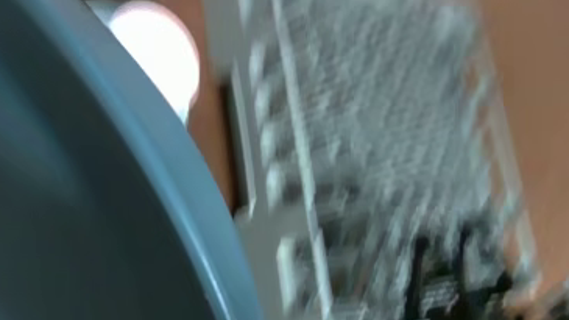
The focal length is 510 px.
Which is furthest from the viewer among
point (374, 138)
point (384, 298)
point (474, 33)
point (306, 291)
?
point (474, 33)

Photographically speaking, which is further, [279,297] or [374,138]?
[374,138]

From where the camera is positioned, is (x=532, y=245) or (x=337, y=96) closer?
(x=337, y=96)

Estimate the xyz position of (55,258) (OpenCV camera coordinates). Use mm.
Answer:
(-57, 24, 121)

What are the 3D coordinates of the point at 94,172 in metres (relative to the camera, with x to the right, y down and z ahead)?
(-0.042, 0.003, 0.110)

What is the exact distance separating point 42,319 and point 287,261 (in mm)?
350

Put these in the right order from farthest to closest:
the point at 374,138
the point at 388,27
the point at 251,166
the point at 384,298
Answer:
the point at 388,27, the point at 374,138, the point at 384,298, the point at 251,166

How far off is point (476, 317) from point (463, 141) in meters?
0.515

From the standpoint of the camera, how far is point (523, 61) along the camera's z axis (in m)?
0.956

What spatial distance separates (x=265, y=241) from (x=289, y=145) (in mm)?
93

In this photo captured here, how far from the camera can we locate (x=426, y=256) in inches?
16.55

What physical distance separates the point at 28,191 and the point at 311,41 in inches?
21.49

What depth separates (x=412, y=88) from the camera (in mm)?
768

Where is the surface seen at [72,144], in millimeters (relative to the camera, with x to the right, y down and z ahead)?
(-46, -3, 109)

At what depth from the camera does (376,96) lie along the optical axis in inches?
27.56

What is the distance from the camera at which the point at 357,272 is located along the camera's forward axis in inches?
23.64

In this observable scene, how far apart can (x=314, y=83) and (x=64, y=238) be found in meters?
0.524

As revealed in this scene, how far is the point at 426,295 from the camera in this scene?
40.4cm

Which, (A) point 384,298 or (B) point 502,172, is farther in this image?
(B) point 502,172

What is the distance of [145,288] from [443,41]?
2.741ft

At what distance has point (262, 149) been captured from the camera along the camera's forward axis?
0.487 meters

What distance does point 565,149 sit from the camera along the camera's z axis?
90.3 centimetres

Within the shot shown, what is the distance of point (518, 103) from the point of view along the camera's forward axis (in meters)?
0.955
